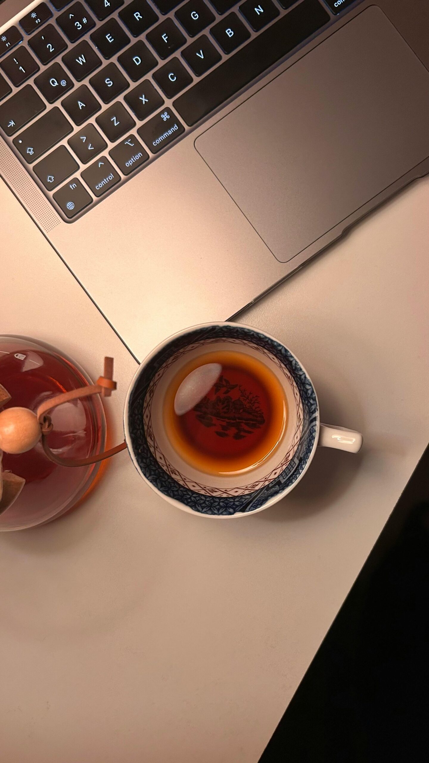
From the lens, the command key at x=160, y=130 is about 32.3 cm away.
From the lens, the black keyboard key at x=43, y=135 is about 31.8 cm away.
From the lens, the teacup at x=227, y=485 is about 32.3 cm away.
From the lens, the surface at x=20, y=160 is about 32.2 cm away.
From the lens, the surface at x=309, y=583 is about 34.1 cm away.
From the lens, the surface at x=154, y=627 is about 34.0 cm away.
